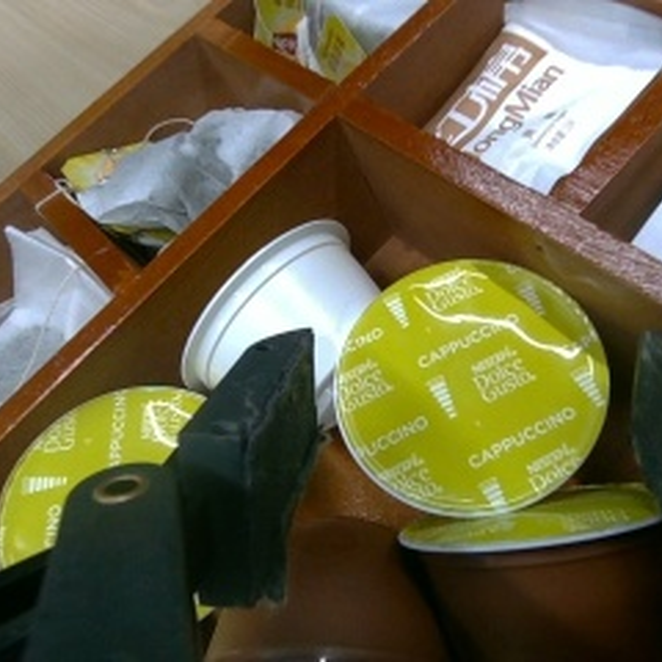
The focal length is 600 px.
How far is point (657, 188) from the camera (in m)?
0.125
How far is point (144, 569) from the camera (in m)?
0.052
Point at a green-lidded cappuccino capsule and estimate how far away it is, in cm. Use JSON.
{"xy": [467, 384], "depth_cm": 11.6}
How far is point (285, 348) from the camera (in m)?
0.087
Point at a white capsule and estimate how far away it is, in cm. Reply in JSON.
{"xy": [282, 296], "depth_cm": 12.3}
